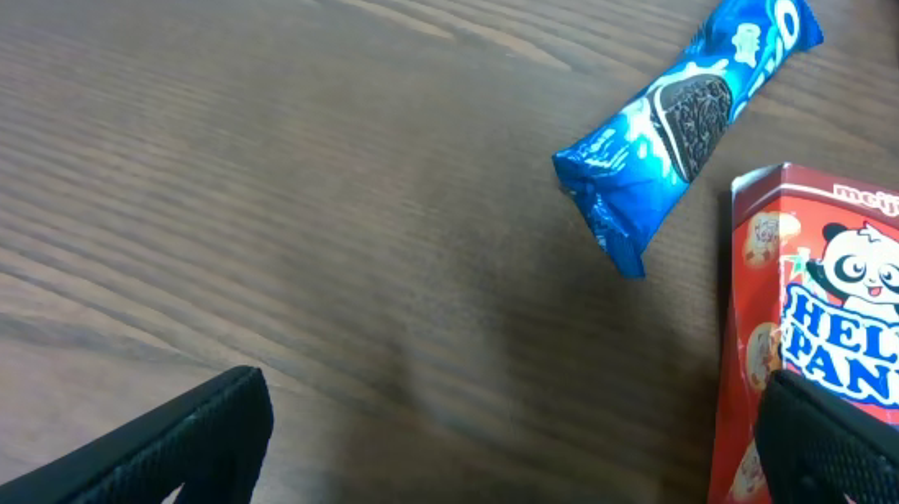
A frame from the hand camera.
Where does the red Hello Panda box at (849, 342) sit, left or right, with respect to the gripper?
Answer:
Looks like right.
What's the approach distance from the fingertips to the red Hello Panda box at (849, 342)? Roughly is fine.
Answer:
49 millimeters ahead.
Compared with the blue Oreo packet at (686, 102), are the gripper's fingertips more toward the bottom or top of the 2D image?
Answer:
The gripper's fingertips are nearer the bottom of the 2D image than the blue Oreo packet at (686, 102).
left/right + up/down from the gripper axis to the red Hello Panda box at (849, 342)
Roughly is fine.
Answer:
You'd move 98 millimeters to the right and 29 millimeters down.
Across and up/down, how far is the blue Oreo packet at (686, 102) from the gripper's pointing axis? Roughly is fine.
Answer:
Aligning the claw with the blue Oreo packet at (686, 102) in the end effector's frame takes 67 millimeters to the right and 21 millimeters up.
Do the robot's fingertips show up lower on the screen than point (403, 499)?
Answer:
No.
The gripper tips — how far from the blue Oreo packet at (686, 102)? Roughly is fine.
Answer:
145 millimeters away.
